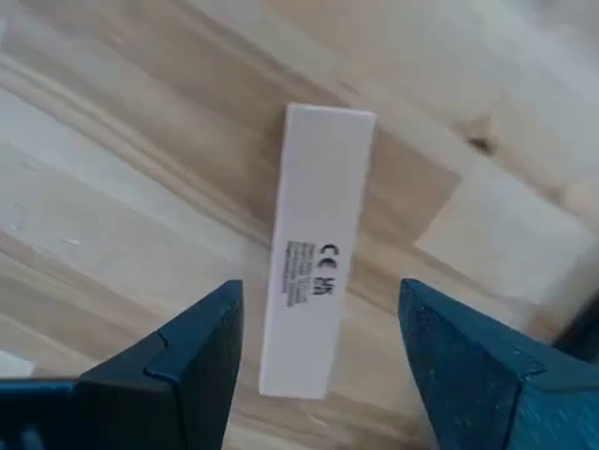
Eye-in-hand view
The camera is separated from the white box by 16 cm.
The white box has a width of 3 cm.
